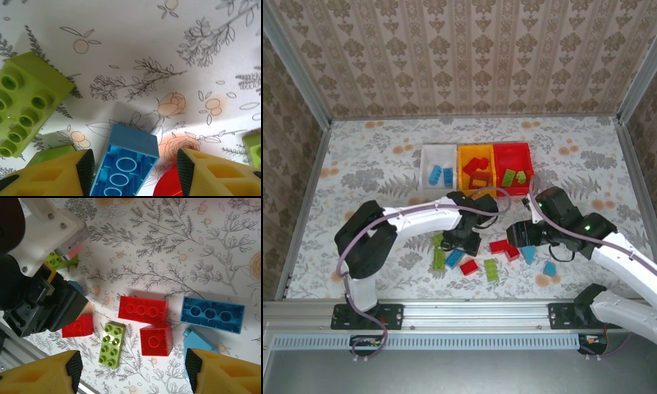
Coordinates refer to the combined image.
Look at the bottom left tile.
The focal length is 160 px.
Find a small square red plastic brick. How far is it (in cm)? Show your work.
Pixel: (155, 339)
Edge pixels: (155, 327), (157, 355)
Size in the image = sqrt((157 - 155)^2 + (355 - 327)^2) = 28 px
Physical size ≈ 3.2 cm
Depth = focal length * physical size / size in the image = 160 * 3.2 / 28 = 18.3 cm
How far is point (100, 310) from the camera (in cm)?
26.2
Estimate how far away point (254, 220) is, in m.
0.188
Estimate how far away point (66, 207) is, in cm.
30.3
